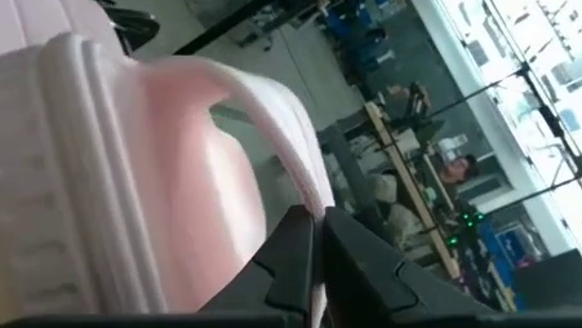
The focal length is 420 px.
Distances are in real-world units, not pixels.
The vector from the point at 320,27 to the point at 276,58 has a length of 1.14 metres.
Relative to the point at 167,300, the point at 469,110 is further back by 4.12 metres.
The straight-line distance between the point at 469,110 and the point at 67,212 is 4.56 metres.
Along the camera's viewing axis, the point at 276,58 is 4.19 metres out.
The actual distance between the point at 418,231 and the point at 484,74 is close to 2.40 metres.
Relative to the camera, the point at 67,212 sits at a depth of 0.09 metres.
